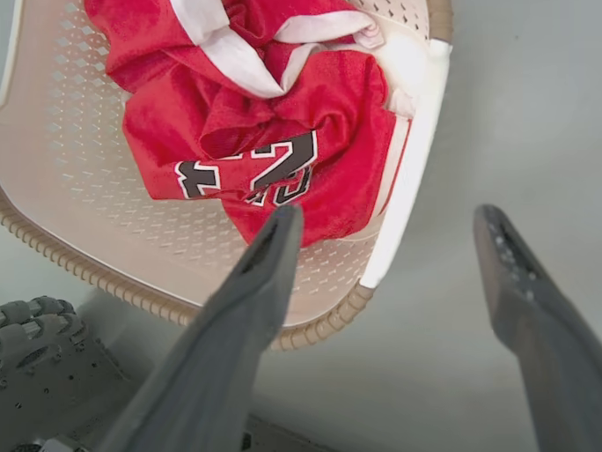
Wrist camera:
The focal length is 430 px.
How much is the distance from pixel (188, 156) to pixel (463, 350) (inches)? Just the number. 10.4
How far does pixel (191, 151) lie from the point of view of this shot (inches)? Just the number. 13.4
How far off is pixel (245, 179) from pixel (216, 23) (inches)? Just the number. 4.5
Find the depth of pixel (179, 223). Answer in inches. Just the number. 14.8
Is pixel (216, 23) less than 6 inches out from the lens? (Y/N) N
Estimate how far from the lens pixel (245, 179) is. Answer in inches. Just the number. 12.9
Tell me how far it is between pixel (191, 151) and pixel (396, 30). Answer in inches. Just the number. 6.9
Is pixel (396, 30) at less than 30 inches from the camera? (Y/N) Y
